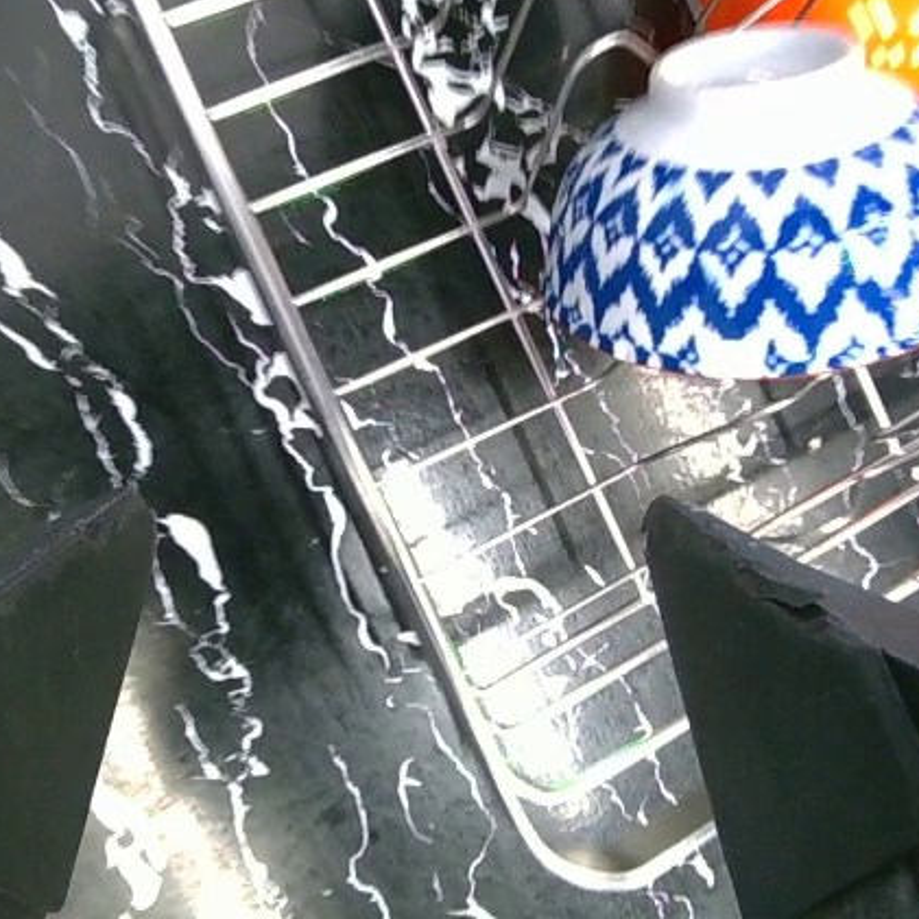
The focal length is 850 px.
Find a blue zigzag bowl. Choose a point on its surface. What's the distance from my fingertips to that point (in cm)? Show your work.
Where the fingertips would meet: pixel (402, 513), depth ≈ 14.9 cm
Blue zigzag bowl: pixel (776, 215), depth ≈ 18.7 cm
Forward = object depth - fingertip depth = 18.7 - 14.9 = 3.8 cm
Right of the fingertips ≈ 8.2 cm
Down from the fingertips ≈ -6.1 cm
Total distance = √(forward² + right² + down²) = √(3.8² + 8.2² + (-6.1)²) = 10.9 cm
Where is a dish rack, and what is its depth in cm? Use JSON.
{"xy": [529, 607], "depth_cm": 28.6}
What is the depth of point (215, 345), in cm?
26.8
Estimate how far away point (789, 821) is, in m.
0.09
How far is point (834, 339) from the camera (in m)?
0.19
